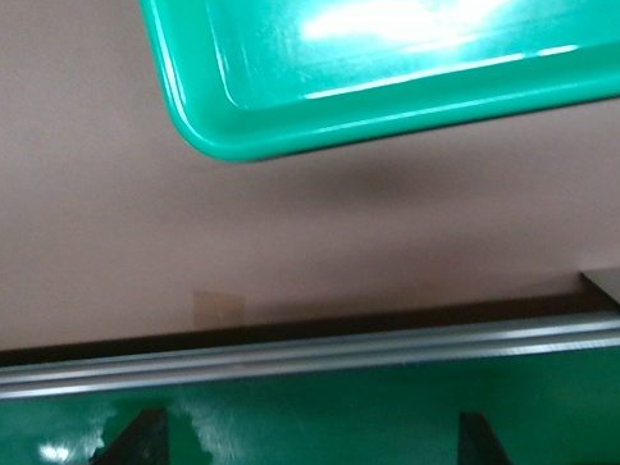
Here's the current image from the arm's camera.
Input: How far does the TCP still need to travel forward to reach the level of the green tray located at (450,50)?
Output: 7.5 cm.
Input: left or right to line up w/ the green tray located at (450,50)?
Output: Right.
Input: On the wrist camera, does the arm need to shift up or down to be pointed dead at the green tray located at (450,50)?
Output: Up.
